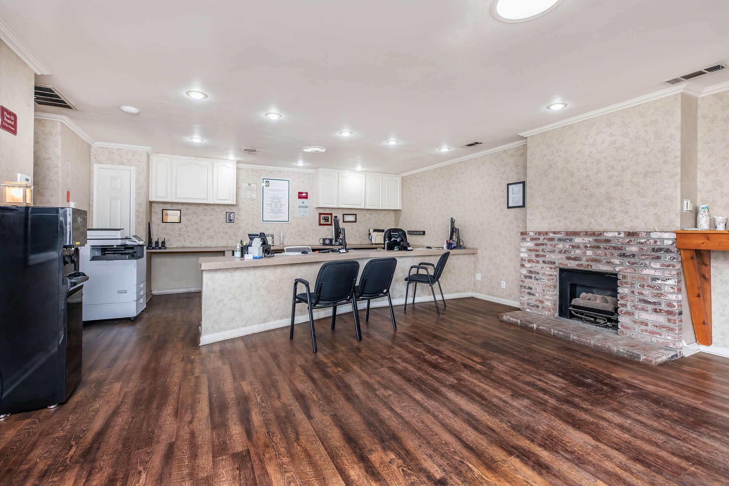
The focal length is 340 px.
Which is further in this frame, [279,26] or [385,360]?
[385,360]

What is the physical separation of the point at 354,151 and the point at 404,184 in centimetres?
248

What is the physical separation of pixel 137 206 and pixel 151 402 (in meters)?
4.02

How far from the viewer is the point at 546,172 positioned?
434 centimetres

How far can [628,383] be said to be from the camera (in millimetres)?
2637

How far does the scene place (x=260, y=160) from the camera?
20.8 feet

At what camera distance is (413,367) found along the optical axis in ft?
9.57

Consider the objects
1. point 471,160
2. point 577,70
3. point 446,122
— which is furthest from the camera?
point 471,160

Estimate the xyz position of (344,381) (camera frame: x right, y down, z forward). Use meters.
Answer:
(-0.15, 1.08, 2.62)

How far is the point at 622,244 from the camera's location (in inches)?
140

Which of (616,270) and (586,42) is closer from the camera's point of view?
(586,42)

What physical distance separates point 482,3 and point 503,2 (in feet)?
0.37

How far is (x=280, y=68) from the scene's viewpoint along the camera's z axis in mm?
2752

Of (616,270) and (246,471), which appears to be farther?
(616,270)

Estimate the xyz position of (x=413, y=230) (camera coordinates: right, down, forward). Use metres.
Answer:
(1.10, -0.28, 7.49)

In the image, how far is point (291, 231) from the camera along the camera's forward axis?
7.10 m

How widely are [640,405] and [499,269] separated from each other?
319 cm

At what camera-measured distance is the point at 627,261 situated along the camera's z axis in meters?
3.51

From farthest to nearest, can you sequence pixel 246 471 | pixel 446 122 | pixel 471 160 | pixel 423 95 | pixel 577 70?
pixel 471 160 → pixel 446 122 → pixel 423 95 → pixel 577 70 → pixel 246 471

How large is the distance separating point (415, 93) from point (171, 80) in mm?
2209

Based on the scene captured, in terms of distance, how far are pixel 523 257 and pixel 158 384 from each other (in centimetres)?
442

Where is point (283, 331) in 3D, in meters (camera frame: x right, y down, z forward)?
(-0.94, 1.03, 3.92)

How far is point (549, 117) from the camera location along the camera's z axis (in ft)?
12.9
